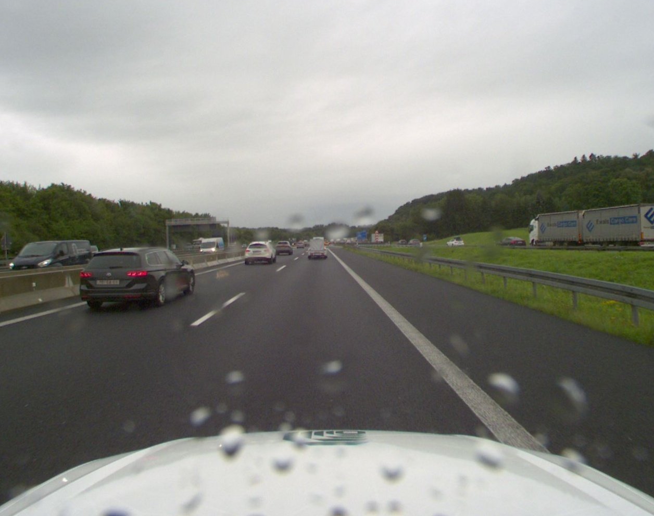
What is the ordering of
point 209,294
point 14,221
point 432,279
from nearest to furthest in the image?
point 209,294 → point 432,279 → point 14,221

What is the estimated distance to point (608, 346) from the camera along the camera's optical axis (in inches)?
282

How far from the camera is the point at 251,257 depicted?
34788 millimetres

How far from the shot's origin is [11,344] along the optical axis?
308 inches

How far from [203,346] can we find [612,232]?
164ft

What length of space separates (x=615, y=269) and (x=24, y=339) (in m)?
16.4

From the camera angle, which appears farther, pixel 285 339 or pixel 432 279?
pixel 432 279

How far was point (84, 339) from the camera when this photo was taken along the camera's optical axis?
26.9ft

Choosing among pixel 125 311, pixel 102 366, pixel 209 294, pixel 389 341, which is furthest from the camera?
pixel 209 294

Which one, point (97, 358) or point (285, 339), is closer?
point (97, 358)

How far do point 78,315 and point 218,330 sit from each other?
3964 mm

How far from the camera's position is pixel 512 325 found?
9.03m

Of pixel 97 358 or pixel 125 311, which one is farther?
pixel 125 311

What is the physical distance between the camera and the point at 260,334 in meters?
8.46

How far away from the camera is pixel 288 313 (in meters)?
10.7

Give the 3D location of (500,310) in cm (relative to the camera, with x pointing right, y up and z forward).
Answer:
(369, -109, 1095)

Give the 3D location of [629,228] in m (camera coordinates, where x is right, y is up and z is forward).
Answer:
(27.15, 2.73, 46.01)

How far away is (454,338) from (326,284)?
1055 centimetres

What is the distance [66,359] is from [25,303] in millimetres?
6802

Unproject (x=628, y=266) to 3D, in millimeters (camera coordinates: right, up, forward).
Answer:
(9608, -235, 16348)

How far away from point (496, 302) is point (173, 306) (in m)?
7.79

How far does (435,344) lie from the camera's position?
7.37 meters

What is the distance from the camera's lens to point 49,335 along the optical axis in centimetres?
857
